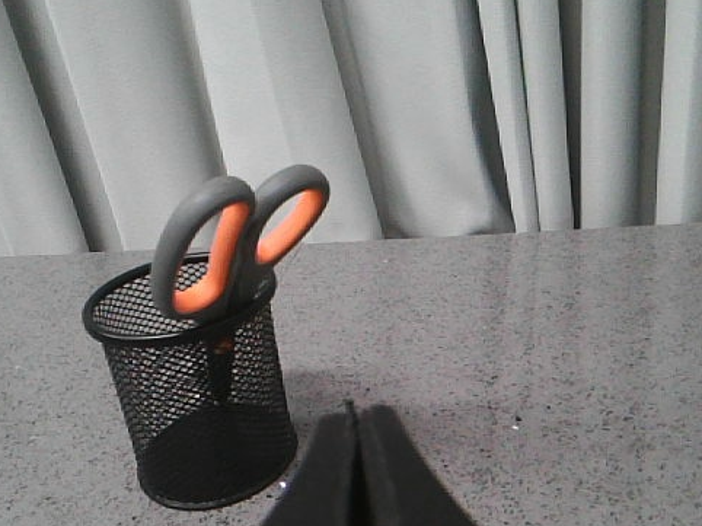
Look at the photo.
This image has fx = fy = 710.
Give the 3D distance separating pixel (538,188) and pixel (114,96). About 36 centimeters apart.
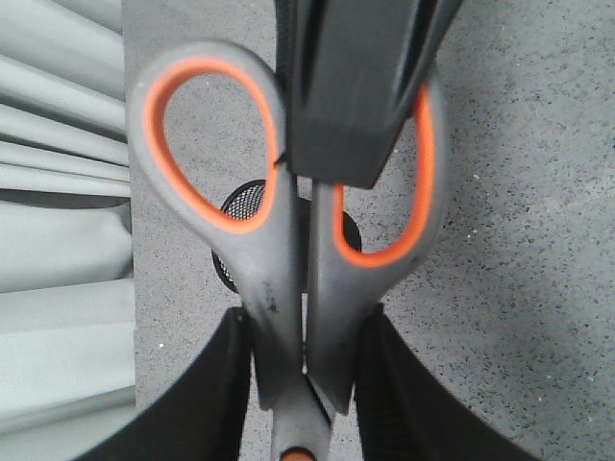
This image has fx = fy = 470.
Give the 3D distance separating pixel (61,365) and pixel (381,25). About 52 centimeters apart.
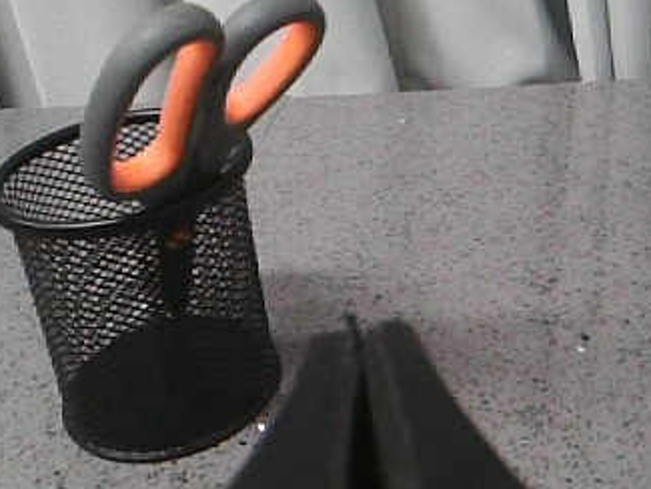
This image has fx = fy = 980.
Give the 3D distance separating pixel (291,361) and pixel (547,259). About 12 centimeters apart.
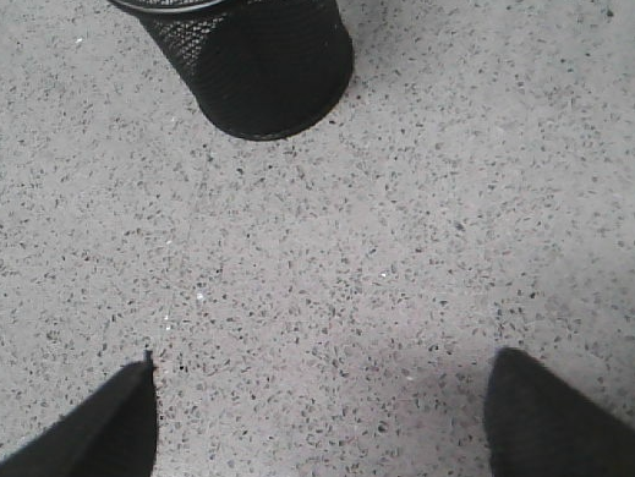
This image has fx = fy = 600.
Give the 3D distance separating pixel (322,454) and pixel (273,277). About 8 centimeters apart.
